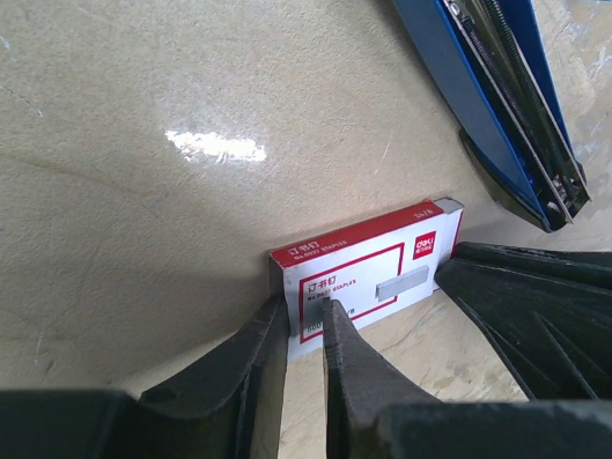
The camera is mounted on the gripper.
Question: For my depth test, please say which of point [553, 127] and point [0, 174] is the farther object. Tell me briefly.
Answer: Point [553, 127].

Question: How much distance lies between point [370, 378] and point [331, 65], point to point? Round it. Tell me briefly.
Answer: About 8 centimeters, straight-line.

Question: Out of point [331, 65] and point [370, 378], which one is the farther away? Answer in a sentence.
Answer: That would be point [331, 65].

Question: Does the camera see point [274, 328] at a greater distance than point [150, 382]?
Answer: no

